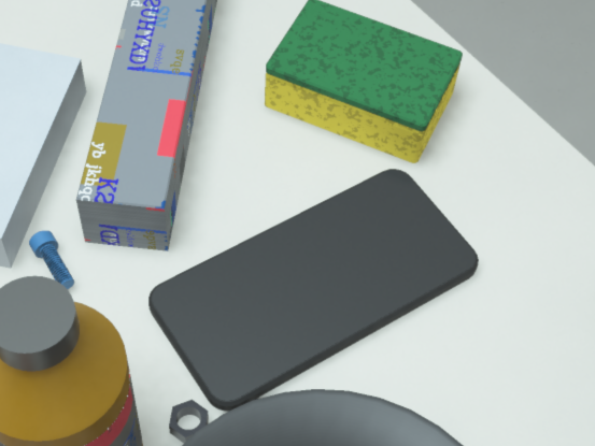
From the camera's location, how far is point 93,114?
1.882 feet

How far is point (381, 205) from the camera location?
1.766ft

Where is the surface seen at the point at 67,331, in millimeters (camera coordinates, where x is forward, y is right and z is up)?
(353, -77, -36)

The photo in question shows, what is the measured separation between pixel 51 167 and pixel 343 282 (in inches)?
6.42

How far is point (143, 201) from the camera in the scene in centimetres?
49.7

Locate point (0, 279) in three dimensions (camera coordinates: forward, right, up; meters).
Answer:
(0.512, -0.143, -0.027)

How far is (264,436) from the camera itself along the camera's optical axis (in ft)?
1.502

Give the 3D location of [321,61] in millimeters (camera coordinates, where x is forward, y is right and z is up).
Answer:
(558, 12, 84)

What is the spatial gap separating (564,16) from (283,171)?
4.968 ft

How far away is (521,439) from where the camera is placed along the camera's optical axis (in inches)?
18.82

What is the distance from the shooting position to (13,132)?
53.1 cm

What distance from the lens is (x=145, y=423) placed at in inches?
18.63

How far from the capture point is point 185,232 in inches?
20.99

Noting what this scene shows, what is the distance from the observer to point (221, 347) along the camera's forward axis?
1.600ft

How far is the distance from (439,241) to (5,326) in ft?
0.797
